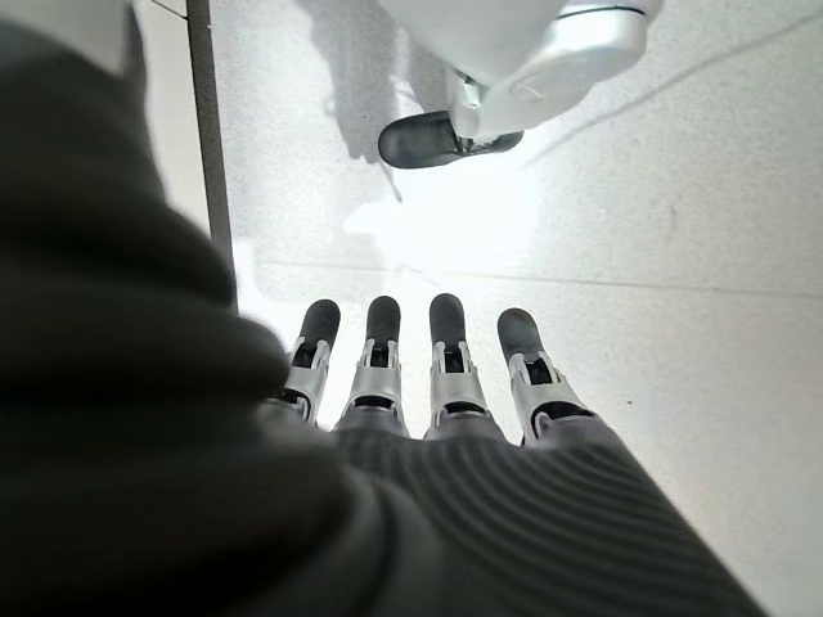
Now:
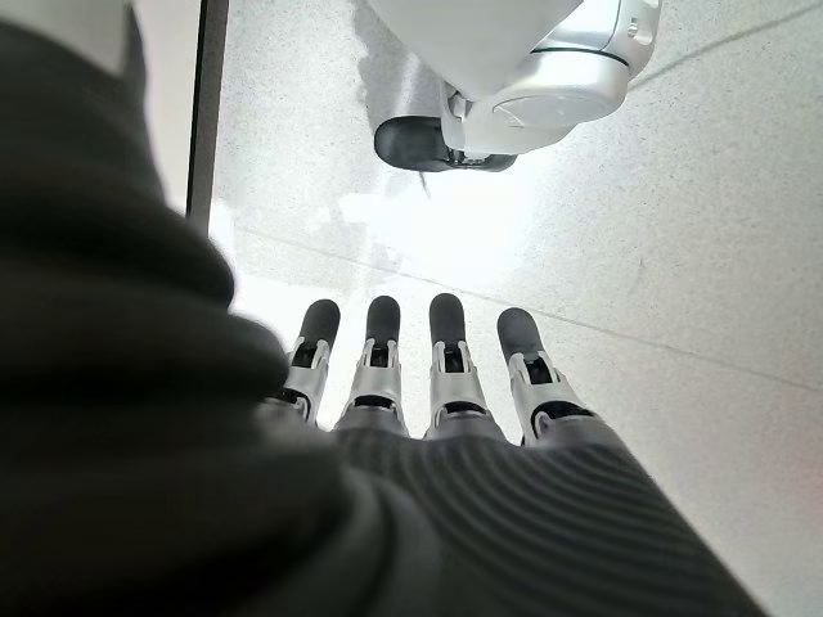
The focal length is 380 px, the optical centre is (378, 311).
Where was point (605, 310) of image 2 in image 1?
[644, 265]
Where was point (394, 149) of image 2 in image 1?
[399, 151]
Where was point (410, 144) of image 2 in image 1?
[416, 143]
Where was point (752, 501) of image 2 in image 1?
out of view
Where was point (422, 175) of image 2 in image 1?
[430, 171]
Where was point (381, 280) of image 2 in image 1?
[411, 283]
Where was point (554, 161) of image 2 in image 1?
[562, 128]
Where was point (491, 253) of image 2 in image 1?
[516, 233]
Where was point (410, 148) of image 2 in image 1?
[416, 146]
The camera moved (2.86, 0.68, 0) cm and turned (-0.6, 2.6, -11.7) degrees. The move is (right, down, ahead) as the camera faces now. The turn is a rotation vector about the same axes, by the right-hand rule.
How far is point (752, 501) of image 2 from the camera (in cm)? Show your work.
Same point in image 1: out of view, so can't triangulate
Depth by eye ≈ 64.6 cm
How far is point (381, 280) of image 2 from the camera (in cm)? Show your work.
Same point in image 1: (411, 283)
Lens distortion: small
Without the rotation = (411, 283) rotated by (0.6, -2.6, 11.7) degrees = (399, 285)
Shift in x = 399 - 381 = 18 px
Pixels from centre = 399 - 378 = 21 px
Depth = (focal length · move right - pixels from centre · move ahead) / shift = (380 · 2.86 - 21 · 0) / 18 = (1086.8 - 0) / 18 = 1086.8 / 18 = 60.4 cm
